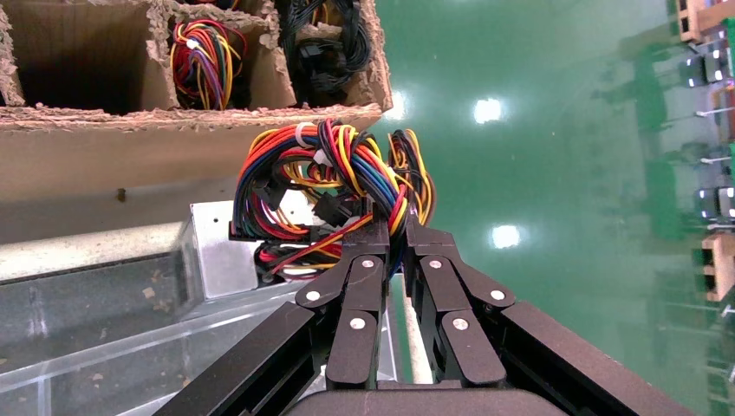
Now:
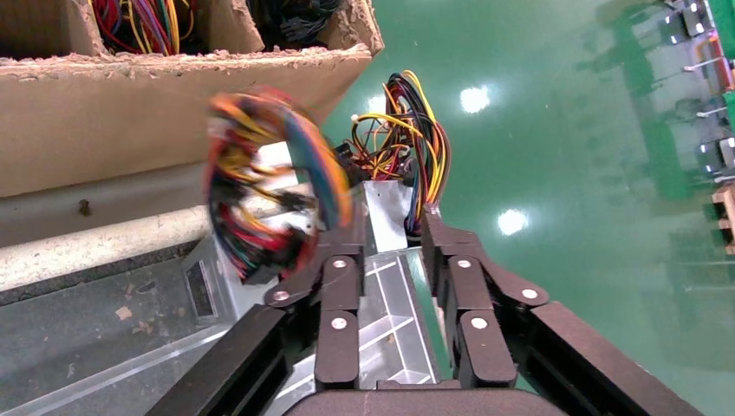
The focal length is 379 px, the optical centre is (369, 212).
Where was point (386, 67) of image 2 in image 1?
[404, 76]
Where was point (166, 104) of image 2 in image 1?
[214, 143]
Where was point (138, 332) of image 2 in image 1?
[158, 309]
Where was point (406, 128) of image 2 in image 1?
[401, 181]
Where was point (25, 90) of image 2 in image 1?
[123, 137]
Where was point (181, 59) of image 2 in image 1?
[232, 116]
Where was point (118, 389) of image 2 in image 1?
[138, 354]
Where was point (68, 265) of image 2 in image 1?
[119, 254]
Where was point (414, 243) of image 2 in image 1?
[395, 270]
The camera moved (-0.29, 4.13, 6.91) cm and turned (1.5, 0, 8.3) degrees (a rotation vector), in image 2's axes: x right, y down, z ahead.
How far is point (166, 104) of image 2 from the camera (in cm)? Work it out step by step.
In image 1: (214, 143)
Lens distortion: small
Without the rotation = (214, 143) rotated by (-1.5, 0, -8.3) degrees = (207, 176)
Shift in y = 176 - 104 = 72 px
Pixels from centre = 176 - 212 = -36 px
Depth = (focal length * move down - pixels from centre * move ahead) / shift = (379 * 4.13 - (-36) * 6.91) / 72 = (1565.27 - (-248.76)) / 72 = 1814.03 / 72 = 25.2 cm
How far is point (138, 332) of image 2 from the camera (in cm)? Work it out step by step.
In image 1: (158, 309)
Lens distortion: small
Without the rotation = (158, 309) rotated by (-1.5, 0, -8.3) degrees = (173, 349)
Shift in x = 173 - 138 = 35 px
Pixels from centre = 173 - 369 = -196 px
Depth = (focal length * move right - pixels from centre * move ahead) / shift = (379 * (-0.29) - (-196) * 6.91) / 35 = (-109.91 - (-1354.36)) / 35 = 1244.45 / 35 = 35.6 cm
